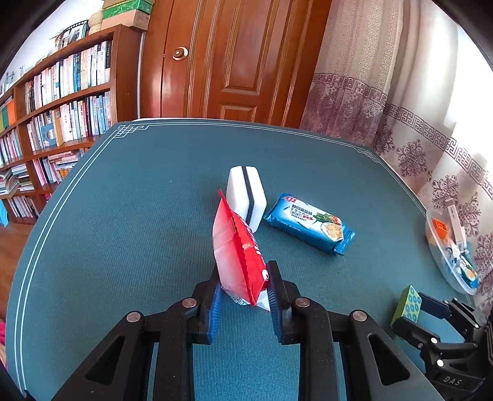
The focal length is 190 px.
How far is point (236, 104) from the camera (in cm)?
81.1
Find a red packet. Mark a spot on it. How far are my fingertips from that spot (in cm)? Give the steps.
Where the fingertips would meet: at (247, 266), depth ≈ 13.1 cm
Red packet: at (242, 269), depth ≈ 8.7 cm
Forward = object depth − fingertip depth = 8.7 − 13.1 = -4.4 cm
Right of the fingertips ≈ -0.2 cm
Down from the fingertips ≈ -1.0 cm
Distance = √(forward² + right² + down²) = √((-4.4)² + (-0.2)² + (-1.0)²) = 4.5 cm
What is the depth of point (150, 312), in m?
0.12
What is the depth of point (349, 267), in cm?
18.4
